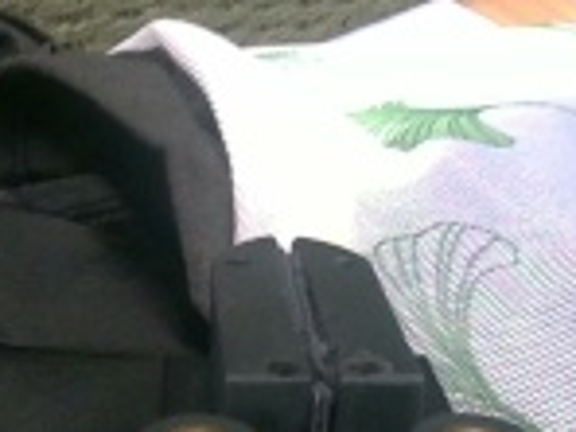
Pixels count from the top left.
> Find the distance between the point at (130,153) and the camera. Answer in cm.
15.0 centimetres.
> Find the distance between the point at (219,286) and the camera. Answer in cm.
9.6 centimetres.
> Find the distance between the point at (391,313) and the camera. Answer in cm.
9.4 centimetres.
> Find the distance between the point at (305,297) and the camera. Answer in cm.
10.1 centimetres.
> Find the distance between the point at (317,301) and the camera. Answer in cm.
9.6 centimetres.
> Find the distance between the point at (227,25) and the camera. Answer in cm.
34.8 centimetres.
